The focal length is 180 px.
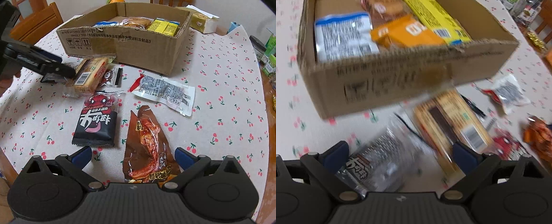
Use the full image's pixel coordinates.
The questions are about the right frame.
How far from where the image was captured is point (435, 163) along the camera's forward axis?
17.3 cm

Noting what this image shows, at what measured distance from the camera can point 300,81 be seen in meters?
0.17

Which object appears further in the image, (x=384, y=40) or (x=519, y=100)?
(x=519, y=100)

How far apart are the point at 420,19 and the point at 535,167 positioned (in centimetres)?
24.8

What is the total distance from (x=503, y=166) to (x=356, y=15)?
0.765ft

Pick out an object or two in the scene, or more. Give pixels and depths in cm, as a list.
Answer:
- cardboard box (393, 74): 14.3 cm
- biscuit pack (450, 124): 17.1 cm
- grey-blue packet (378, 160): 14.5 cm

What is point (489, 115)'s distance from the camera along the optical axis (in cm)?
22.2

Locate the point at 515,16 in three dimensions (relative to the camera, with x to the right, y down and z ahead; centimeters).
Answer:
(34.3, -30.3, 45.2)

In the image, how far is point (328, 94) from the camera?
0.13 m

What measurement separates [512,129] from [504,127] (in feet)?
0.05

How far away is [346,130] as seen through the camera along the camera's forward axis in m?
0.17

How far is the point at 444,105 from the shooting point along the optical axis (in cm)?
18.1

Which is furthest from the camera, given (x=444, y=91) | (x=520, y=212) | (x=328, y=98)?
(x=444, y=91)

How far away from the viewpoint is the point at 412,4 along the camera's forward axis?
257 mm

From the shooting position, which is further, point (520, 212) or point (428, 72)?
point (428, 72)

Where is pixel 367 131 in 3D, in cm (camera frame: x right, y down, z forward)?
(-4.6, 1.9, 17.1)

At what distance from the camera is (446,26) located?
0.25m

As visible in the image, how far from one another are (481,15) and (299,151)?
305mm
